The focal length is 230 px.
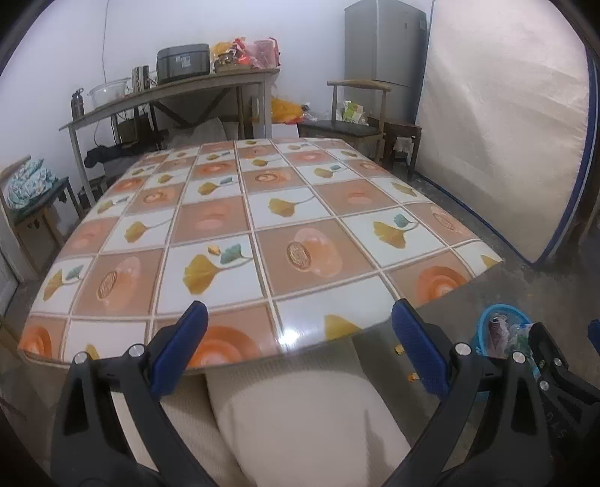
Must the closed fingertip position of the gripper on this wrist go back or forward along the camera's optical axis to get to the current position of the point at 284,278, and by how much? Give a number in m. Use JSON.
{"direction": "forward", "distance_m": 0.060}

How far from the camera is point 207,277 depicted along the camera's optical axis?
18.9cm

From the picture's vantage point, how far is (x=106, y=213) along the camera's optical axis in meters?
0.274

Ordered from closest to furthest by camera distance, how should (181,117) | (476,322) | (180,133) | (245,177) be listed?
(245,177)
(476,322)
(180,133)
(181,117)

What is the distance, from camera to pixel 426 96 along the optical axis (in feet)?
4.608

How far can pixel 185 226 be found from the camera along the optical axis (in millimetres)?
253

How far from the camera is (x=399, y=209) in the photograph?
284 millimetres

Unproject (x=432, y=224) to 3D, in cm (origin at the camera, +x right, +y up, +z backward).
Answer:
(16.4, 1.9, -25.4)

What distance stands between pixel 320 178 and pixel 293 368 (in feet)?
0.963

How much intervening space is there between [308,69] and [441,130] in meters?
1.358

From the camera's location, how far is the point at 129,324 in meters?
0.138

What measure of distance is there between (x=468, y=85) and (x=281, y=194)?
168.4 centimetres

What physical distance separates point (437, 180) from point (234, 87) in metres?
1.719

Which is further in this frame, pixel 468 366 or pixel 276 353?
pixel 276 353

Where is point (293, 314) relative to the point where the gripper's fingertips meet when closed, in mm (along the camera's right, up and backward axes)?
(-5, -20, -31)

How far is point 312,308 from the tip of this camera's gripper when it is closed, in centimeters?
4.0

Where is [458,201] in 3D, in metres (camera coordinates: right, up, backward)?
(1.105, 0.264, -1.324)

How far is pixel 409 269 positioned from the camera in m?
0.196

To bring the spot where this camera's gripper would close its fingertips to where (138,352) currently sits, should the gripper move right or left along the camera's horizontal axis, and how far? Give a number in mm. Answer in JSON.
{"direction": "left", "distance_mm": 58}

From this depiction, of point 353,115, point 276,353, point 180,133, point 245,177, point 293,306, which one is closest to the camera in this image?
point 276,353

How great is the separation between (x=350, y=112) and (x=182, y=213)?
76.17 inches

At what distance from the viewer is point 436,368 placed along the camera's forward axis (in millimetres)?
60

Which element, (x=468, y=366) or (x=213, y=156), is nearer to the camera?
(x=468, y=366)

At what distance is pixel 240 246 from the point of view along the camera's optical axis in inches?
8.84

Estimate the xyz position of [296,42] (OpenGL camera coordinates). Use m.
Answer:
(-0.043, 1.857, -1.585)

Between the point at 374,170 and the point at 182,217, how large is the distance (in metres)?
0.333

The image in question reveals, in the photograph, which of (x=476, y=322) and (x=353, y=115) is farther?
(x=353, y=115)
